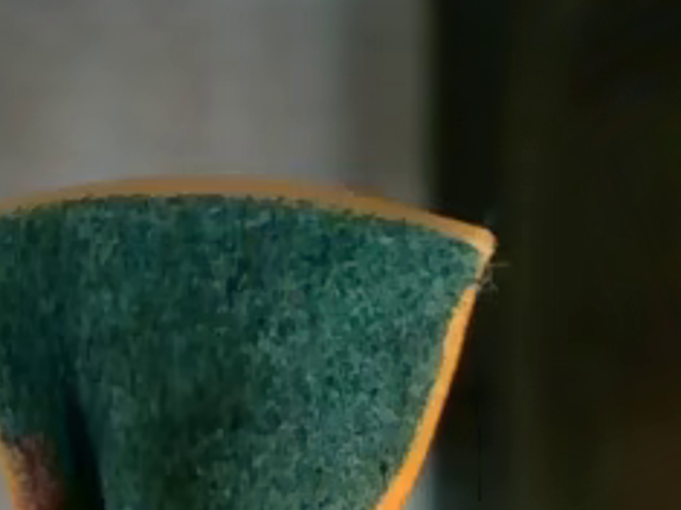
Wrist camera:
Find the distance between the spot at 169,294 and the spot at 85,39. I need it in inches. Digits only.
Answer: 4.4
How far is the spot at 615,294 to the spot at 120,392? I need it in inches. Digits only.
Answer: 5.5
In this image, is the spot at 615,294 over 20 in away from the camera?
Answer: No
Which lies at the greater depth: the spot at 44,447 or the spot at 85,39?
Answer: spot at 85,39
